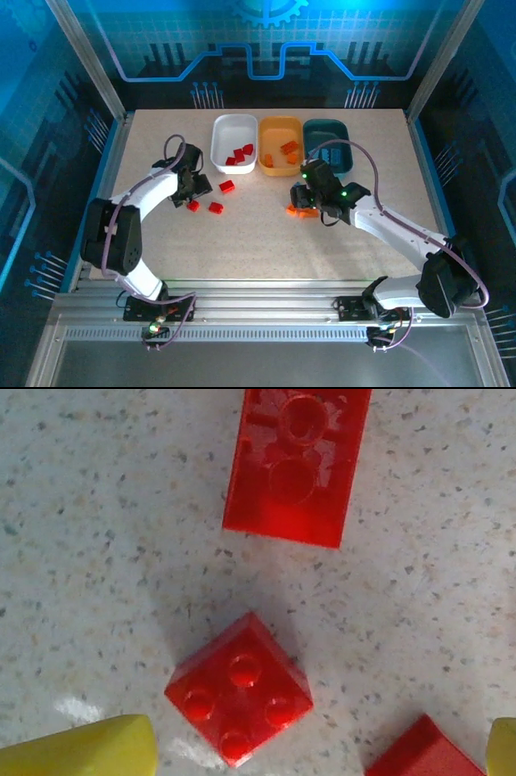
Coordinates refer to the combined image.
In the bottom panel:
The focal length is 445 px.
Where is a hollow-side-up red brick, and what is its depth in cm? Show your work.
Position in the image: (297, 444)
Edge pixels: (237, 434), (356, 457)
Apparent size = √((356 − 237)² + (457 − 434)²) = 121 px
Real size ≈ 3.1 cm
Distance from the camera = focal length × real size / apparent size = 445 × 3.1 / 121 = 11.4 cm
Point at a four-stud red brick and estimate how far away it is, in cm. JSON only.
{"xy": [238, 686], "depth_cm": 12.5}
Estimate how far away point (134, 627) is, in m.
0.140
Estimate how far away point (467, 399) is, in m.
0.140
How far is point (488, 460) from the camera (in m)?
0.144
